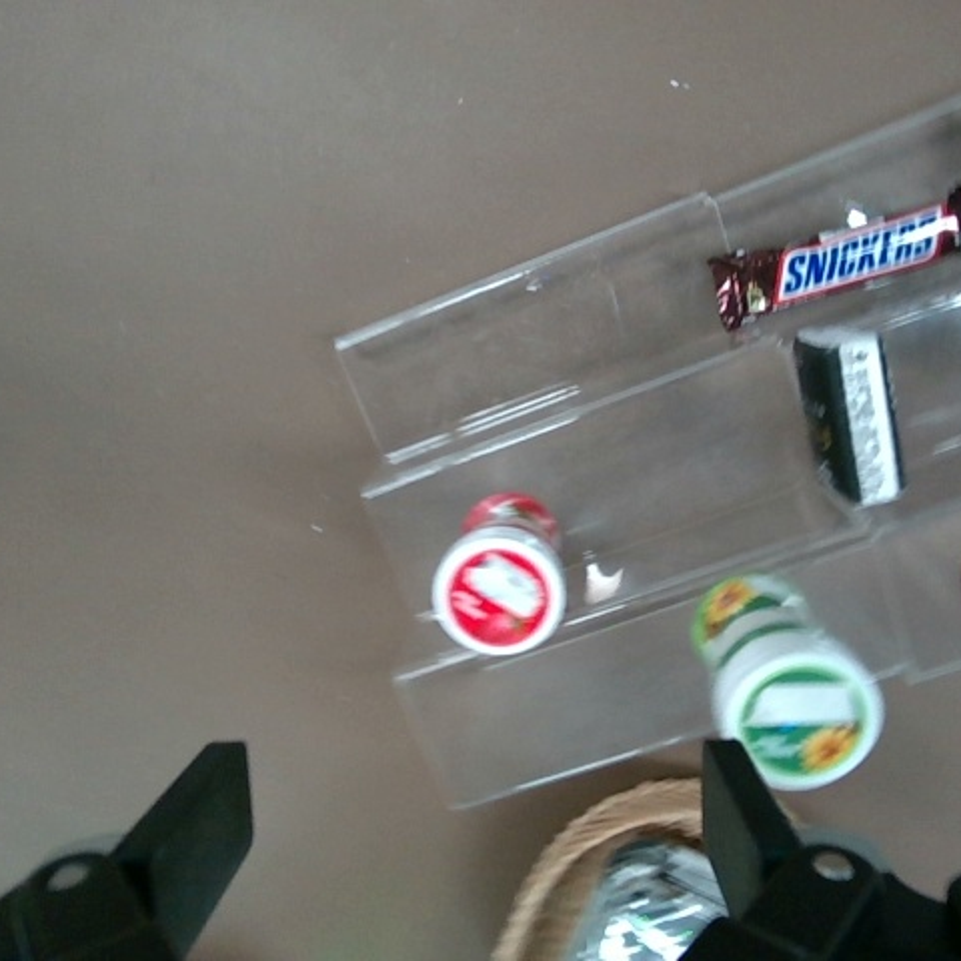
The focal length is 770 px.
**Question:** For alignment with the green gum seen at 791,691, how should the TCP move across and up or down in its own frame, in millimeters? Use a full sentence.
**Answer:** The in-plane displacement from the gripper axis to the green gum seen at 791,691 amounts to 102 mm right and 35 mm down.

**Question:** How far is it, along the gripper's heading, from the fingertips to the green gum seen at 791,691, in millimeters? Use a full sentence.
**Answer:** The green gum seen at 791,691 lies ahead of the gripper tips, along the gripper axis, by 113 mm.

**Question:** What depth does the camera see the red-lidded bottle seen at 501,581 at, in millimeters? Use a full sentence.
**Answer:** The camera sees the red-lidded bottle seen at 501,581 at a depth of 330 mm.

